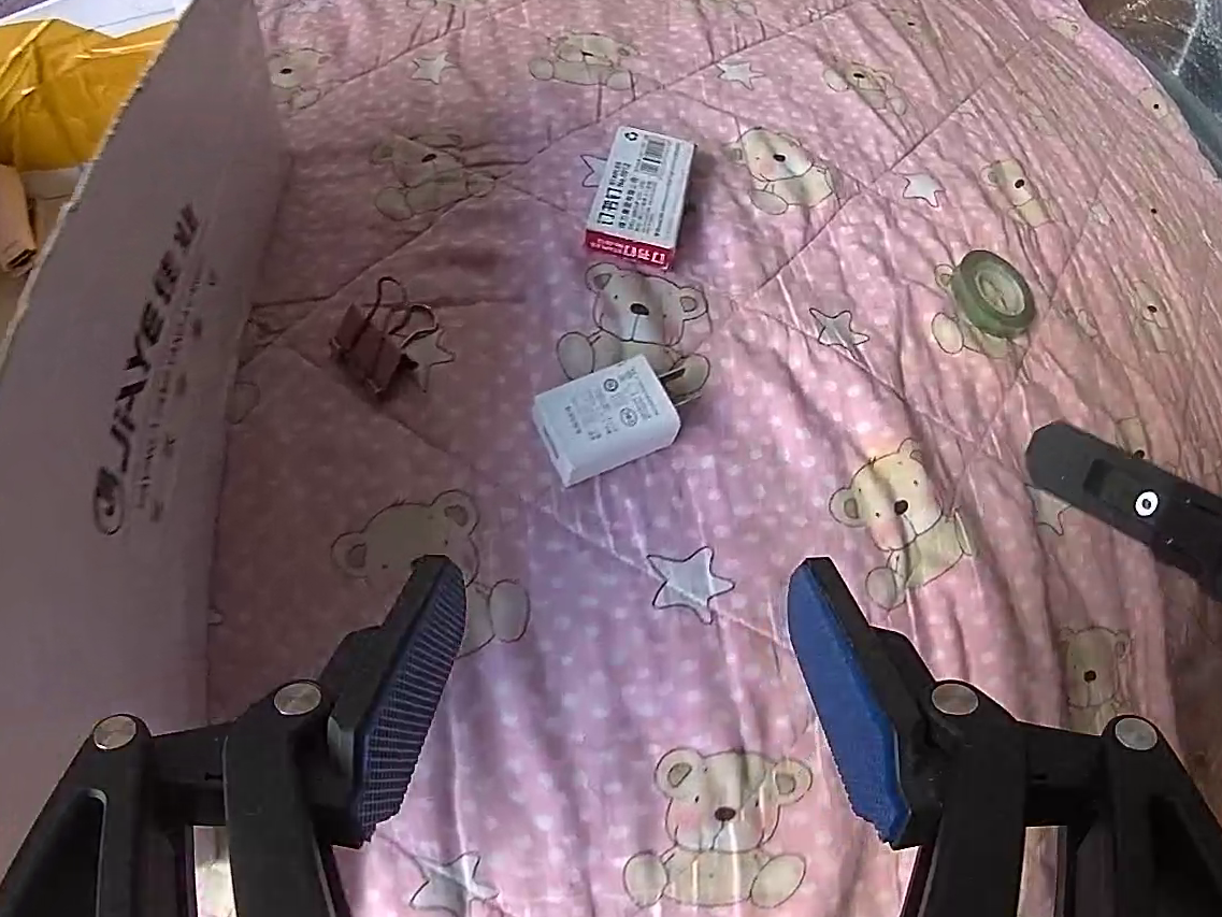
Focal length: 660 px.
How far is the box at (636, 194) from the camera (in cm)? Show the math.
Real size ~ 3.7 cm
Endpoints: (598, 185), (683, 206)
Size in the image = sqrt((683 - 598)**2 + (206 - 185)**2) = 88 px
Depth = focal length * real size / size in the image = 660 * 3.7 / 88 = 27.8 cm
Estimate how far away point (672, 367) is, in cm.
25.4
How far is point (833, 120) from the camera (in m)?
0.35
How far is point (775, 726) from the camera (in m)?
0.20
